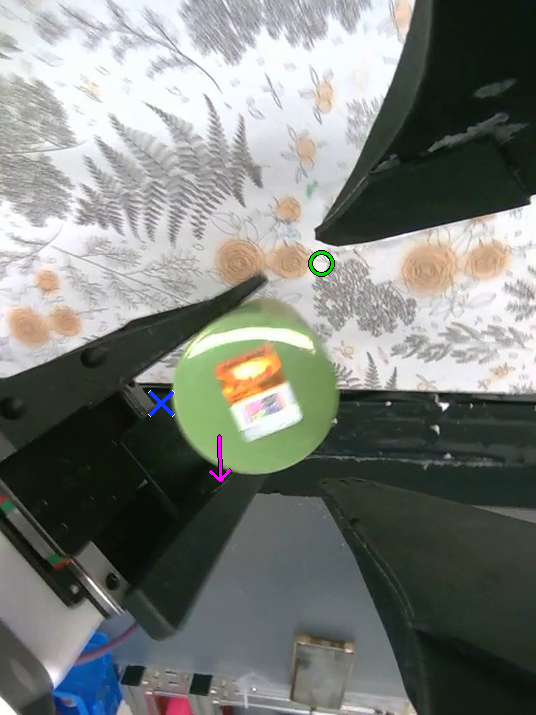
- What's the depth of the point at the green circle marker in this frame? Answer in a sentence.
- Its depth is about 13.5 inches.
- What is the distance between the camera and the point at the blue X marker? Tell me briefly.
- Estimated at 8.4 inches.
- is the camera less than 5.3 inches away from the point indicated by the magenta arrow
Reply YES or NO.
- NO.
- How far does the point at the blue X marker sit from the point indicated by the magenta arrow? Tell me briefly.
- Around 2.3 inches, point to point.
